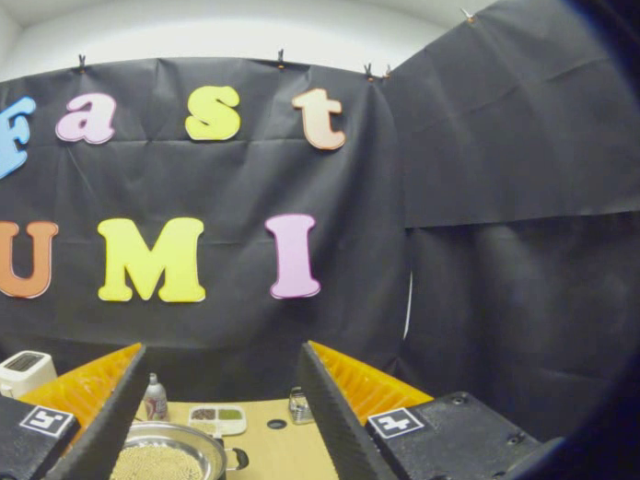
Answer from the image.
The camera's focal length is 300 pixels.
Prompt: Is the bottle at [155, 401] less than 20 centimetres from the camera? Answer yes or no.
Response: no

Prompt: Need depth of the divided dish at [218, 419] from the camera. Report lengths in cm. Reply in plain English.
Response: 65.2 centimetres, roughly.

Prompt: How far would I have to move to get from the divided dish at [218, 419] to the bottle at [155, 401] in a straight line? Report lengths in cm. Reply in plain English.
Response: It's about 19.2 centimetres.

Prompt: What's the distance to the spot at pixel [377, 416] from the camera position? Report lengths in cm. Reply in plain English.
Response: Somewhere near 7.8 centimetres.

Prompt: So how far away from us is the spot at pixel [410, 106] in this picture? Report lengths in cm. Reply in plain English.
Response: Maybe 97.1 centimetres.

